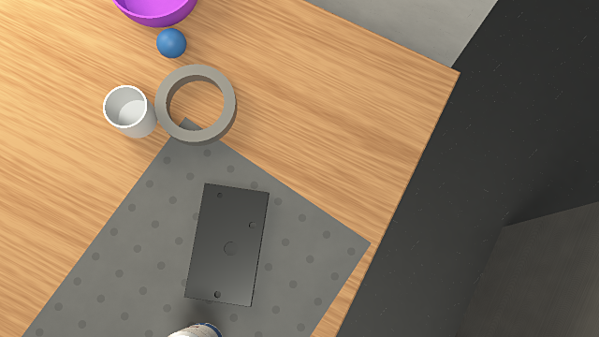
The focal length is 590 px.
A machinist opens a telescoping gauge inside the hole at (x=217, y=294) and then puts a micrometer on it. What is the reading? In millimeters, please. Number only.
9
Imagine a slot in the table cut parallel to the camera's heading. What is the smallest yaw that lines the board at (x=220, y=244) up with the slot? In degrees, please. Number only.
10
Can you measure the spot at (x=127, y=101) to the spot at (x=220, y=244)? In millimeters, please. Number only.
229
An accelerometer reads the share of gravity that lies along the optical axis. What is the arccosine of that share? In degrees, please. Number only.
11
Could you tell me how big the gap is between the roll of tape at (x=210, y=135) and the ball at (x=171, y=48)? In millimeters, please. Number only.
18
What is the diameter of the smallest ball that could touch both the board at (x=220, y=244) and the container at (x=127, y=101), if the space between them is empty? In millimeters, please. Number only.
102
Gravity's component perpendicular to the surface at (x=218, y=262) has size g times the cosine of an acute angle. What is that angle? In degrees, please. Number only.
0
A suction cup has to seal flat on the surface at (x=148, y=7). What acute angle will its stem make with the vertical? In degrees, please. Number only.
0
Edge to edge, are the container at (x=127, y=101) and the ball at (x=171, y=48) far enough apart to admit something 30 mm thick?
yes
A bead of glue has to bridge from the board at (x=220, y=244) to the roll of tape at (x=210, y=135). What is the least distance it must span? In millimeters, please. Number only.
52
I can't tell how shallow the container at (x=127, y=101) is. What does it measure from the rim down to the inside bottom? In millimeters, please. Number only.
53
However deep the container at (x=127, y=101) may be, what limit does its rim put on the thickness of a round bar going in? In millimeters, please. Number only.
50
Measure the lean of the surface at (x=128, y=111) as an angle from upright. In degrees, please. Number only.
90
